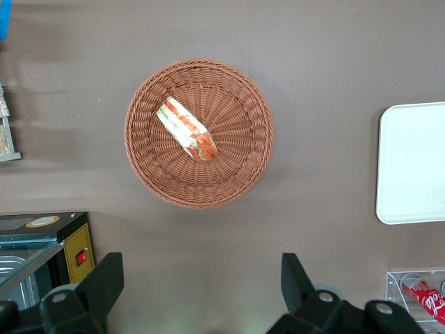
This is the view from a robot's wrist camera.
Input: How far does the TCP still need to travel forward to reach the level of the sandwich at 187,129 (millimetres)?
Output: around 319 millimetres
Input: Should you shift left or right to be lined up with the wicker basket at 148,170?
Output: left
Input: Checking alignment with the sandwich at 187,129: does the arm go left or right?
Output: left
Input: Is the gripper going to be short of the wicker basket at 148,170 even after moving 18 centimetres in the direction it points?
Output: yes
